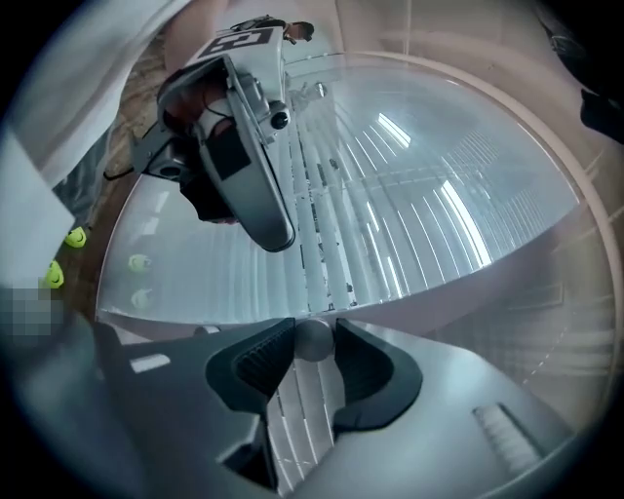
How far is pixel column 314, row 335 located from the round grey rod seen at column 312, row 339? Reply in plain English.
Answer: Roughly 0.4 centimetres.
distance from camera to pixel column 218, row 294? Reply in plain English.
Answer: 18.8 centimetres.
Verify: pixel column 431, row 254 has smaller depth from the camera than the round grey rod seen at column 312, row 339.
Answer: No.
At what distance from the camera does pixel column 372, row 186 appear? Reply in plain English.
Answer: The depth is 20.1 centimetres.
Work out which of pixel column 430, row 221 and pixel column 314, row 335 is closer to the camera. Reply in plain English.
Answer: Pixel column 314, row 335.
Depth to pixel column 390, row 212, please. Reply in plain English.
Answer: It's roughly 18.0 centimetres from the lens.
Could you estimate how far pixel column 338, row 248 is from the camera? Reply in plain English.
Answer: Estimated at 17.7 centimetres.
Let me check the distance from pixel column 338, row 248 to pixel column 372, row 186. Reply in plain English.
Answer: 11.0 centimetres or so.
